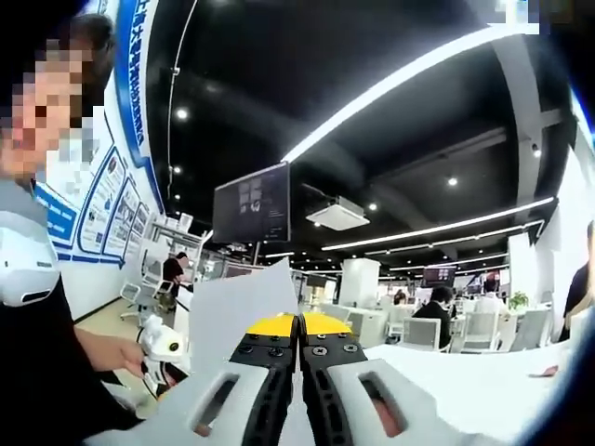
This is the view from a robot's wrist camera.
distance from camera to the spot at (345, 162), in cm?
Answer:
roughly 273.2 centimetres
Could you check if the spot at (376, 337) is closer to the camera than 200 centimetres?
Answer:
no
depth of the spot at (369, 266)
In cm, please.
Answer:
roughly 572.0 centimetres
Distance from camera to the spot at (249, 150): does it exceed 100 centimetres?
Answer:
yes
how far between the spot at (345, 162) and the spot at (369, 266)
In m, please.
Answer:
roughly 4.024 metres
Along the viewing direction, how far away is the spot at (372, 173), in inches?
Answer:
roughly 110.6 inches
